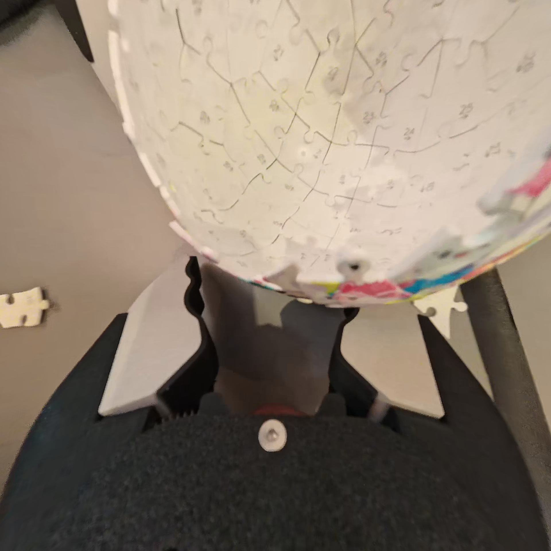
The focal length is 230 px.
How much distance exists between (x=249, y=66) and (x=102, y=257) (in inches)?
5.39

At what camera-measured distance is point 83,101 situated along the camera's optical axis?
16.3cm

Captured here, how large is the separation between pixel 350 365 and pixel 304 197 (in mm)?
85

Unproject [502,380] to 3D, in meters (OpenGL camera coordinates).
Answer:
(0.129, -0.060, -0.131)

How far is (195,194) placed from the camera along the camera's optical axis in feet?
0.287

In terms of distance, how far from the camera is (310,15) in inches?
3.65

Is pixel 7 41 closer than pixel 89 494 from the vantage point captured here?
No

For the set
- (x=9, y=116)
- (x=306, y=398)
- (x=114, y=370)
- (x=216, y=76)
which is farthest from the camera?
(x=9, y=116)

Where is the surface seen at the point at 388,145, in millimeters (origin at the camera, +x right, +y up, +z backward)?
(53, 60, -108)

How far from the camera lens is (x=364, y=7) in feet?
0.296

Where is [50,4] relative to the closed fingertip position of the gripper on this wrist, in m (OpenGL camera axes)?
(-0.169, 0.194, -0.031)

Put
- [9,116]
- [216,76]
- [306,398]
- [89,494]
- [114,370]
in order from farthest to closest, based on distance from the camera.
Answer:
[9,116]
[306,398]
[216,76]
[114,370]
[89,494]

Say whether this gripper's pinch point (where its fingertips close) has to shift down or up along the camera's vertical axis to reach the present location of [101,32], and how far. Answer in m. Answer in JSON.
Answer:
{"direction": "up", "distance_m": 0.093}

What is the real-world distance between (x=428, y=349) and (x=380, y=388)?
0.079 ft

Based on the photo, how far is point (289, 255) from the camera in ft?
0.294

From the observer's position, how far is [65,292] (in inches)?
5.81

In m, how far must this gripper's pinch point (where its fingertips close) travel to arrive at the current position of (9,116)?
0.215

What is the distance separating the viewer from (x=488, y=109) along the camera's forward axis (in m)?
0.080

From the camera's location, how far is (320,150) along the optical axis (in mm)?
122

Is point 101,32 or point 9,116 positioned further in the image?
point 9,116

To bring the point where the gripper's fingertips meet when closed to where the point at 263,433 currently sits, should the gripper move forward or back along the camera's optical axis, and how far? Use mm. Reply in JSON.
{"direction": "back", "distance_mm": 93}

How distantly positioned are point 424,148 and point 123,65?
0.361 ft

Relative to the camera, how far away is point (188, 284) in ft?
0.325

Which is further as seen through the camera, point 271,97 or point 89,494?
point 271,97

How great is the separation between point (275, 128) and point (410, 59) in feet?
0.199

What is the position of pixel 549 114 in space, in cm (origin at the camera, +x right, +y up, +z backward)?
(7.8, 4.6, -6.6)
